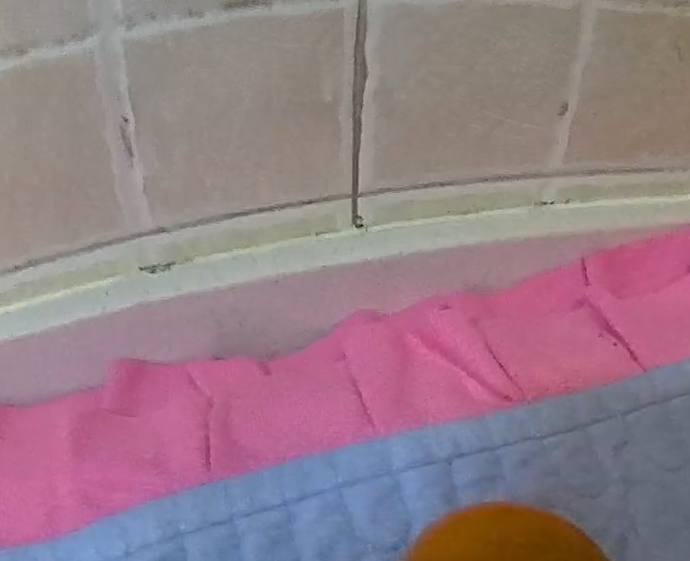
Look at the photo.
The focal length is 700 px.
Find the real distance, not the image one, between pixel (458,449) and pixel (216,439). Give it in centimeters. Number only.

7.2

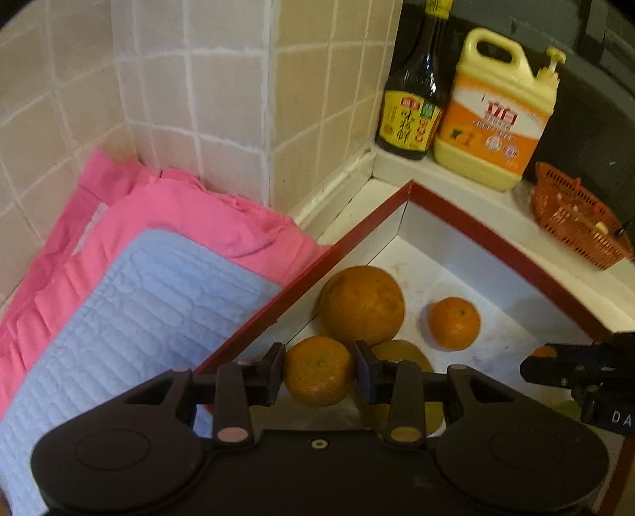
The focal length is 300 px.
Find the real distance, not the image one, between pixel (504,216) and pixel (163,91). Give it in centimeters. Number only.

44.4

